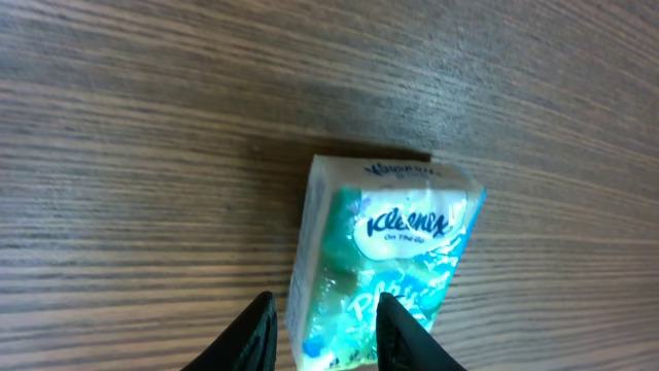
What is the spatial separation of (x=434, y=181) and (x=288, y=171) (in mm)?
45

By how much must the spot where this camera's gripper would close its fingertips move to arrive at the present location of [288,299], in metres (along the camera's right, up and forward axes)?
(-0.014, -0.010, 0.034)

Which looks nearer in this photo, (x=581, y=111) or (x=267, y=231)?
(x=267, y=231)

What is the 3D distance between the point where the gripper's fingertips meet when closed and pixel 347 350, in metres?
0.026

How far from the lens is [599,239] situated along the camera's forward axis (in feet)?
0.621

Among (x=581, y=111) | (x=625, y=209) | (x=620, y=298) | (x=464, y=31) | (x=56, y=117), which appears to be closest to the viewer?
(x=56, y=117)

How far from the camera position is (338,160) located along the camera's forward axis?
10.1 cm

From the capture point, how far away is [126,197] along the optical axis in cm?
9.6

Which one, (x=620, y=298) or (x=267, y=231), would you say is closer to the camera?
(x=267, y=231)

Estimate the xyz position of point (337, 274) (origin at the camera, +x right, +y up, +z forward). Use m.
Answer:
(0.003, -0.026, 0.098)

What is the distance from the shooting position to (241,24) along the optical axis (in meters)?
0.086

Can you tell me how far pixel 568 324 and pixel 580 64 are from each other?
18.4 cm

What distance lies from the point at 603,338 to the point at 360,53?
0.301 m

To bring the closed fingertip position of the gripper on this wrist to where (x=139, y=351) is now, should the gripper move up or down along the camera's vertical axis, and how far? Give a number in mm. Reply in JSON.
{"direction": "down", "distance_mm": 27}

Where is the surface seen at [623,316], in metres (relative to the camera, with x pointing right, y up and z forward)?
(0.222, -0.099, 0.248)

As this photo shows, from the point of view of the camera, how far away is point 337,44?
3.76 inches

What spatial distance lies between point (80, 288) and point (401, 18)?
0.421 ft

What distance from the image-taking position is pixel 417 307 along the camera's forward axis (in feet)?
0.364

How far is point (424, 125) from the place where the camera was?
0.117m

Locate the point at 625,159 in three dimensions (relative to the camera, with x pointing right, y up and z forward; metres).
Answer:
(0.147, 0.012, 0.163)

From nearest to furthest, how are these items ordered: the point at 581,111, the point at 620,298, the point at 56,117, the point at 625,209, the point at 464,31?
the point at 56,117
the point at 464,31
the point at 581,111
the point at 625,209
the point at 620,298

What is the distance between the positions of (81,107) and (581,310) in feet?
0.951

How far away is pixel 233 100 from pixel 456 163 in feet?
0.283

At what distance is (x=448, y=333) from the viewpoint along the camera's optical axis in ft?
0.597

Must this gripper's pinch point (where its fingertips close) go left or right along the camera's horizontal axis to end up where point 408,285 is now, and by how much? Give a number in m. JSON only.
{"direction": "right", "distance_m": 0.026}

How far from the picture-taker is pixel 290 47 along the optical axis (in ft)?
0.302

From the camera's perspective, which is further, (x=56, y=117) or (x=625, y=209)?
(x=625, y=209)
